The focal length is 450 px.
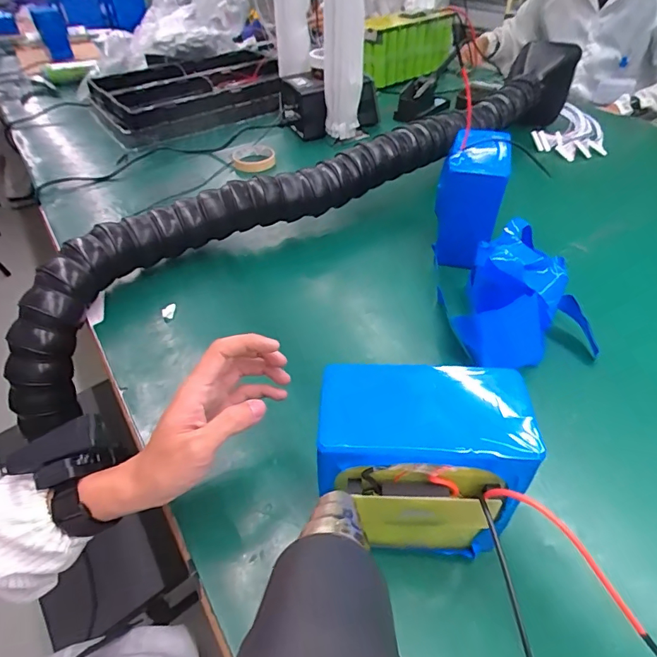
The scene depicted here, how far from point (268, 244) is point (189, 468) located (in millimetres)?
455

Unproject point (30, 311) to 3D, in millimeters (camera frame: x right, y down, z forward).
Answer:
(-359, -20, 543)

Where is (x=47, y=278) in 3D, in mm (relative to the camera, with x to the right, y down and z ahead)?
(-339, -60, 545)

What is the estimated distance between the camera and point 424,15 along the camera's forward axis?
1.117m

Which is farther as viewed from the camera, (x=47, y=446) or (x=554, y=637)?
(x=47, y=446)

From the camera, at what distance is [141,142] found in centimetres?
98.7

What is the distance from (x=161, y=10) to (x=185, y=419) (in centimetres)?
144.1

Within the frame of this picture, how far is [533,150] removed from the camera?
907 mm

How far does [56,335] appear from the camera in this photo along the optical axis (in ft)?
1.792

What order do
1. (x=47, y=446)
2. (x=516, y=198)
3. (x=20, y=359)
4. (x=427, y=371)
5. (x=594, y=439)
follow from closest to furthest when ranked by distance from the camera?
(x=427, y=371), (x=47, y=446), (x=594, y=439), (x=20, y=359), (x=516, y=198)

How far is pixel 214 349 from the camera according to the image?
0.351m

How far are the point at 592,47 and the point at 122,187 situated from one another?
126.9cm

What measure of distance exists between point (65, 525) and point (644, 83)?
164.2 centimetres

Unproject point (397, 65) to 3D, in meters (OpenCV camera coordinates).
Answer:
(0.178, -0.678, 1.162)

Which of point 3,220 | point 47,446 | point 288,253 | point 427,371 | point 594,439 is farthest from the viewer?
point 3,220

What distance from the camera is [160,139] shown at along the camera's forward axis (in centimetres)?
97.5

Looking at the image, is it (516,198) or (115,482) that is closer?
(115,482)

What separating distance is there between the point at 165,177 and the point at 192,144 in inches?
5.58

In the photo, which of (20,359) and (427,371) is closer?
(427,371)

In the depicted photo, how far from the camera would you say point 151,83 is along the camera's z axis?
1033 millimetres

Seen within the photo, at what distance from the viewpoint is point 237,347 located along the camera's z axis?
1.167 ft

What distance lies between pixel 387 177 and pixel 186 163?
437mm

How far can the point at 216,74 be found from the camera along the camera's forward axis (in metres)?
1.133
